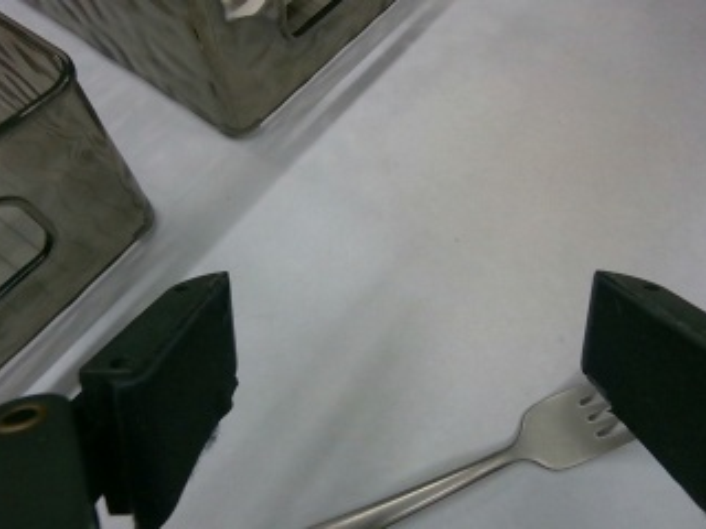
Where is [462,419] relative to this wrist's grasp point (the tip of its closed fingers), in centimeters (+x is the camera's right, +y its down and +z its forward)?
(2.4, 4.7, 5.4)

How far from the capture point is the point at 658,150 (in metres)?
0.221

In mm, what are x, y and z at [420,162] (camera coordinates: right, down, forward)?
(30, -46, 214)

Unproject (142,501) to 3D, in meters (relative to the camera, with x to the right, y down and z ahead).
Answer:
(-0.030, 0.034, 0.068)

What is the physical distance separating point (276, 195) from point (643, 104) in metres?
0.188

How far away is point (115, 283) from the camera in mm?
184

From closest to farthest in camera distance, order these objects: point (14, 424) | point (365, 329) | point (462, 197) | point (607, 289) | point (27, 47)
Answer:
point (14, 424)
point (607, 289)
point (27, 47)
point (365, 329)
point (462, 197)

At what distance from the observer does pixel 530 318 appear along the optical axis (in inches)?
7.25

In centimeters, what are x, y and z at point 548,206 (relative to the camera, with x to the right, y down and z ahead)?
(8.6, -2.6, 20.6)

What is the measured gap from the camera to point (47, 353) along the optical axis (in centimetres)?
17.2

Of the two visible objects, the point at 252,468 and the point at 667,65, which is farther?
the point at 667,65

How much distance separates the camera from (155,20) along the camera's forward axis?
6.94 inches

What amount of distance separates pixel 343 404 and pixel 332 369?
1.3 cm

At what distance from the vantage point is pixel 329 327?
0.180 m

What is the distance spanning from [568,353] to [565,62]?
0.513 feet

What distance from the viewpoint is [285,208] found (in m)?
0.201

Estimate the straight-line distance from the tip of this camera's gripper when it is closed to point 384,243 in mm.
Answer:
84

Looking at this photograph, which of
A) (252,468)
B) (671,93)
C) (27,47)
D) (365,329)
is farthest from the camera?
(671,93)

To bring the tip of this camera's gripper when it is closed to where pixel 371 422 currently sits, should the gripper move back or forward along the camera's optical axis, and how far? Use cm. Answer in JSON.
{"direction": "forward", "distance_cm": 5.3}

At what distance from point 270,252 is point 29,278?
0.260 ft

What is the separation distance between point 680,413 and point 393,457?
0.104 meters

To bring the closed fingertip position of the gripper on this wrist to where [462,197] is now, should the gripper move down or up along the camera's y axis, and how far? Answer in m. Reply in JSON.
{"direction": "up", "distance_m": 0.037}

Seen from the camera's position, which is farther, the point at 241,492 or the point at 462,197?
the point at 462,197

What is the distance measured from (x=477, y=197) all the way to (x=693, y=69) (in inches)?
6.00

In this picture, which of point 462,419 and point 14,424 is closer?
point 14,424

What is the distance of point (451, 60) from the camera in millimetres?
241

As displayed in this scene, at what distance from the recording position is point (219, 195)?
202 mm
